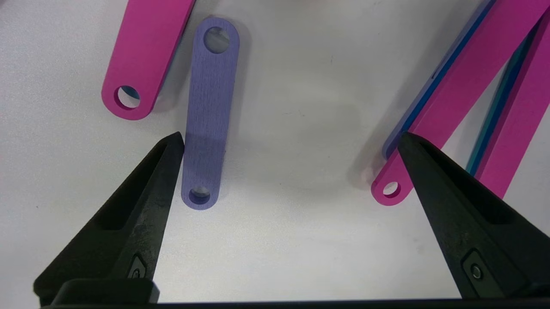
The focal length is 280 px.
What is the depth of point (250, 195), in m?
0.144
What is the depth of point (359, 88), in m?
0.130
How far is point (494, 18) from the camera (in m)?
0.114
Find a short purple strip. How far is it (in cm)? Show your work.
Pixel: (208, 116)
Edges: (196, 209), (219, 17)
Apparent size = √((219 − 196)² + (209 − 17)²) = 193 px
Real size ≈ 8.7 cm
Distance from the camera = focal length × real size / apparent size = 280 × 8.7 / 193 = 12.6 cm
